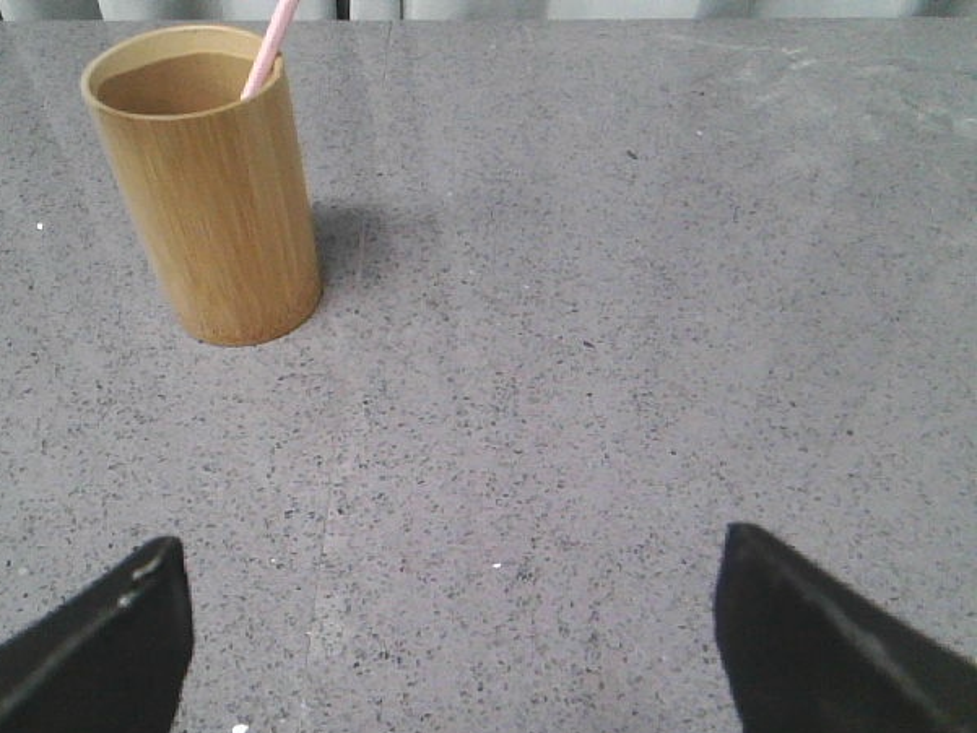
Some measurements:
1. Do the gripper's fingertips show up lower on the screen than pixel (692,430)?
Yes.
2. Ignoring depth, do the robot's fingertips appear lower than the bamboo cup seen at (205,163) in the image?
Yes.
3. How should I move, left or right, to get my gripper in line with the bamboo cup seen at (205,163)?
Pretty sure it's left.
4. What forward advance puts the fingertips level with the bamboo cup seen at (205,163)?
Something like 23.5 centimeters.
